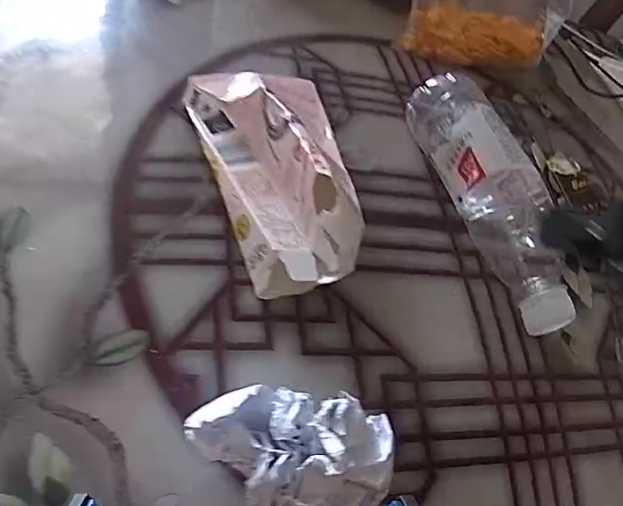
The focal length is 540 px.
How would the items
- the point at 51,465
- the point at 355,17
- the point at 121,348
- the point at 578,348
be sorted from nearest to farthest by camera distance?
the point at 51,465 → the point at 121,348 → the point at 578,348 → the point at 355,17

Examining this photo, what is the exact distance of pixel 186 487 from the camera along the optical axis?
0.673 feet

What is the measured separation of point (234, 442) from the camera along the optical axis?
17.5 cm

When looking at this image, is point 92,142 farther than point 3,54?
No

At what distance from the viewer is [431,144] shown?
34.2 cm

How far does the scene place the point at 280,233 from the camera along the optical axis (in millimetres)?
267

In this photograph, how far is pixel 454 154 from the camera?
0.322m

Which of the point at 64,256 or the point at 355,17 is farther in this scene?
the point at 355,17

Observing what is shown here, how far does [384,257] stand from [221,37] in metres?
0.229

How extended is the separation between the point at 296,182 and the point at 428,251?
0.321 ft

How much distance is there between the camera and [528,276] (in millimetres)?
296

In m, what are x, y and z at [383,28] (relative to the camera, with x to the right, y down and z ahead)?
(0.070, -0.212, 0.474)

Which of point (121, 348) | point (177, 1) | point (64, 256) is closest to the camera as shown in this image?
point (121, 348)

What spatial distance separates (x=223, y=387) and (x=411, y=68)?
1.068 feet

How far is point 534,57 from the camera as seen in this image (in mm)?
475

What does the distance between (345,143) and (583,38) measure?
1.652 ft

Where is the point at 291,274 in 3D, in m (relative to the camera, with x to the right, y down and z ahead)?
(-0.009, 0.010, 0.252)

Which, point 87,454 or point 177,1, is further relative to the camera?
point 177,1

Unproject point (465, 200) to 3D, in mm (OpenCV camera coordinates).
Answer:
(93, -35, 321)

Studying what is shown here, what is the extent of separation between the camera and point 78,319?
9.38 inches

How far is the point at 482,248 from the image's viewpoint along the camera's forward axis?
32.0 cm

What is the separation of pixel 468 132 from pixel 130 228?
200mm

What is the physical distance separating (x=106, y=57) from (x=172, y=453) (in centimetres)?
29.1
